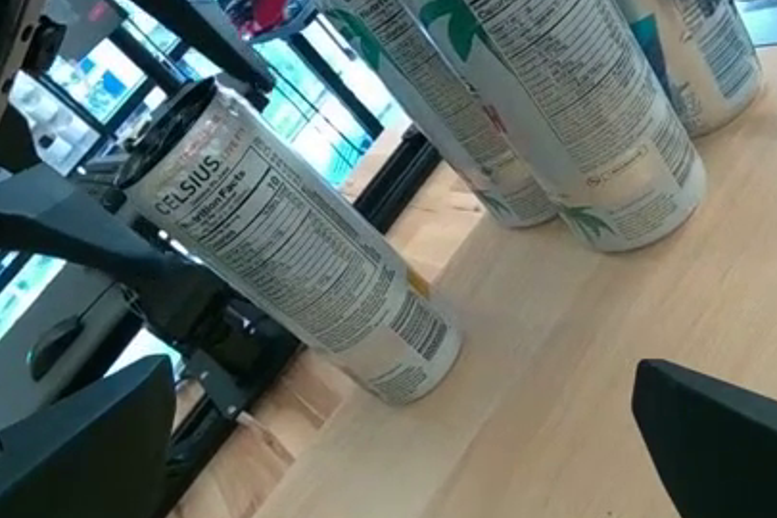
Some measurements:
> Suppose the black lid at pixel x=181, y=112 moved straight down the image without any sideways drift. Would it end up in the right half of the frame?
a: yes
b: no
b
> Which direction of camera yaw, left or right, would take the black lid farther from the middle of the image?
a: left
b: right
b
